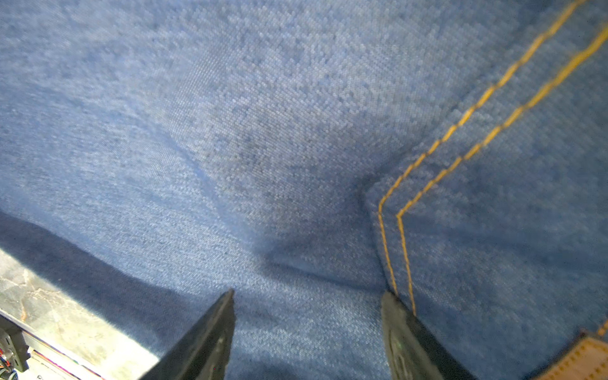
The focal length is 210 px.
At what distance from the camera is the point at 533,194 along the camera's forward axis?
0.204 ft

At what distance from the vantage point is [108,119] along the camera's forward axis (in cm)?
9.9

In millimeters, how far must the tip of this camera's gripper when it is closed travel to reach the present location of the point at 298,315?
25

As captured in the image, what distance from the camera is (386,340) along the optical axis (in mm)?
89

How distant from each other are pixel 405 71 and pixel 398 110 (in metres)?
0.01

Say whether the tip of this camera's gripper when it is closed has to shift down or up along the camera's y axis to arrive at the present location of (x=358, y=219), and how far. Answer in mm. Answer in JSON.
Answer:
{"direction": "up", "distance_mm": 36}

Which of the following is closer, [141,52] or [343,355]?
[141,52]

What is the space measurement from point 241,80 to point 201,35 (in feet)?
0.07

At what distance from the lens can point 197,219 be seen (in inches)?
4.38

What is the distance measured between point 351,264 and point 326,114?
0.205 feet

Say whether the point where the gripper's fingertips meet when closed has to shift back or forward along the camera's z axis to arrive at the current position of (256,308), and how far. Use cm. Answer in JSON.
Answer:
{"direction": "forward", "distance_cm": 2.6}

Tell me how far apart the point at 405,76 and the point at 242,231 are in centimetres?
9.1

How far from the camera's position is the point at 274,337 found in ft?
0.40

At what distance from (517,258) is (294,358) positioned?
0.389 feet

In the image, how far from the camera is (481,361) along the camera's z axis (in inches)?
3.55

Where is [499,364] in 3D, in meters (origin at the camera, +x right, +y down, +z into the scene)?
(0.080, 0.070, 0.088)

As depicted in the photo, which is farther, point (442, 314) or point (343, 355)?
point (343, 355)

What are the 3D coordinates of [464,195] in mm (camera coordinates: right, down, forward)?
(53, 4, 71)

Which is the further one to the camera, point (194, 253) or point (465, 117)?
point (194, 253)

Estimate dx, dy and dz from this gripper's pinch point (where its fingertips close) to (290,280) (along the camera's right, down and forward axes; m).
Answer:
(-0.007, -0.004, 0.014)

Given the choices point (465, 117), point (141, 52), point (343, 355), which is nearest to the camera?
point (465, 117)

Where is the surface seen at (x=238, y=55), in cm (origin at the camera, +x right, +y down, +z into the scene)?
(-2.4, -4.2, 7.4)

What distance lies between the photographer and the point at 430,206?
7.6 centimetres

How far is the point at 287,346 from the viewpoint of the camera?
12.2cm

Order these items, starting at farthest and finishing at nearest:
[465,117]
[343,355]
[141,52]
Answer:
[343,355], [141,52], [465,117]

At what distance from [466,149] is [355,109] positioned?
3.7 cm

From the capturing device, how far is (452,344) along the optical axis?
0.300ft
